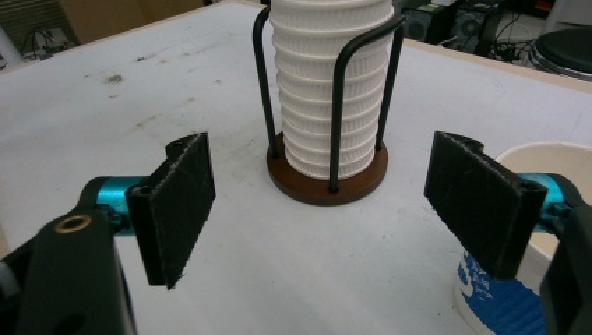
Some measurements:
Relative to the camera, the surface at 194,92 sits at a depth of 38.7 cm.
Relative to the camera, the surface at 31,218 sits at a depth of 25.0 cm.
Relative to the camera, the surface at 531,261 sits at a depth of 11.2 cm.
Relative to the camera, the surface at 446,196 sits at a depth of 9.7 cm.
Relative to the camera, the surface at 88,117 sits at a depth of 36.0 cm.
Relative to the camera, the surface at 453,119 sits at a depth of 31.4 cm.
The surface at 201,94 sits 38.4 cm from the camera.
